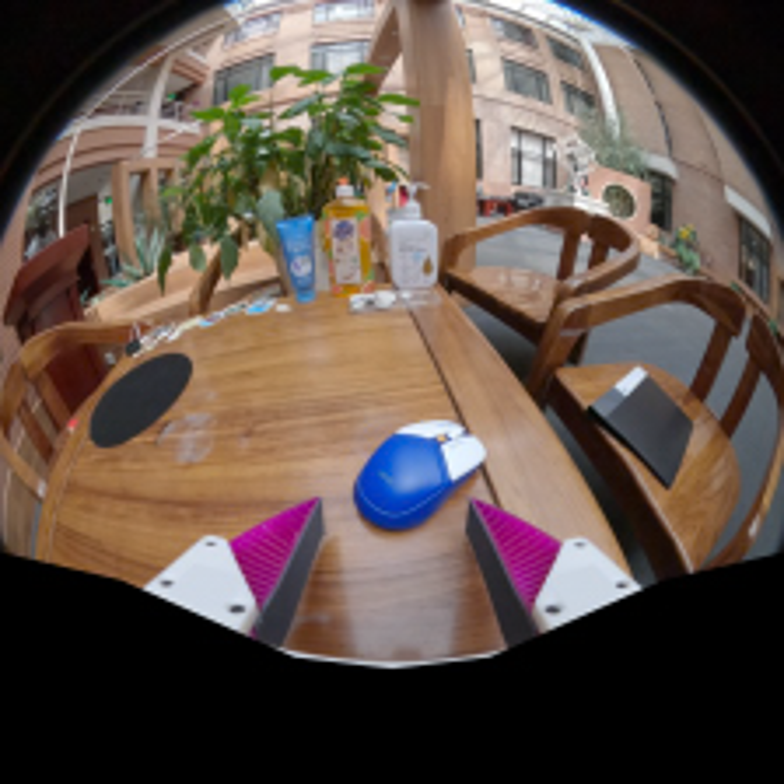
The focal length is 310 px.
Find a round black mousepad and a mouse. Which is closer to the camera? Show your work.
Round black mousepad: pixel (141, 397), depth ≈ 32.8 cm
Mouse: pixel (421, 463), depth ≈ 20.0 cm
Comparison: 20.0 < 32.8
Answer: mouse
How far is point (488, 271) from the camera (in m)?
1.173
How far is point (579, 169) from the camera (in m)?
3.765
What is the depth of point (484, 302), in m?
1.005
